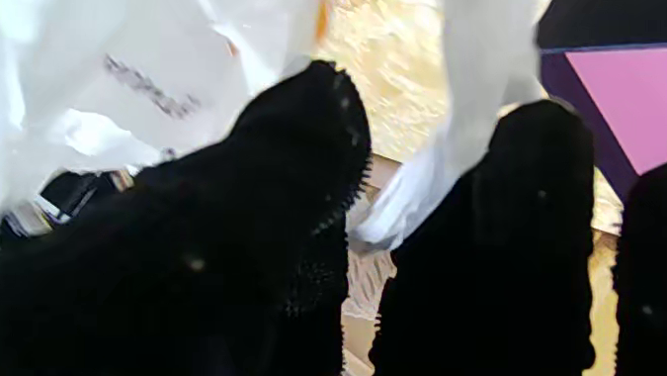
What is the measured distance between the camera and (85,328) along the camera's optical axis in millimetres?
57

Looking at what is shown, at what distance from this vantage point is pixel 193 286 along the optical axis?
0.061 metres

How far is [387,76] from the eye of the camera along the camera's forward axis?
50.9 centimetres

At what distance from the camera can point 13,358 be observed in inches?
2.17

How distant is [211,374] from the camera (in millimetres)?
60

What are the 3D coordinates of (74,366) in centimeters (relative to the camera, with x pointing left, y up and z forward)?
(2.6, -1.8, 5.6)

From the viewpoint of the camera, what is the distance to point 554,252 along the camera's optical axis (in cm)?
10.3

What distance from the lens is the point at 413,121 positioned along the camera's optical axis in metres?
0.569

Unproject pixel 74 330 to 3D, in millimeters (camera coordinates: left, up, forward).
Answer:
(27, -15, 57)

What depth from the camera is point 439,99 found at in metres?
0.481

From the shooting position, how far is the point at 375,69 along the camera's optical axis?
516 mm
